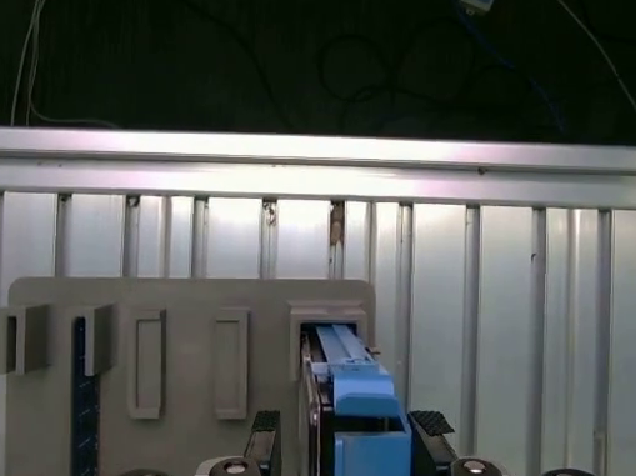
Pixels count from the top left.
The estimated depth of the disk located at (354,434) from the camera is 13.2 centimeters.
Of pixel (210,94) and pixel (326,224), the lower depth value goes to pixel (326,224).
The depth of pixel (166,335) is 27.6 centimeters.
Pixel (614,156) has a depth from the camera of 29.4 centimeters.
The depth at pixel (114,442) is 27.3 centimeters.
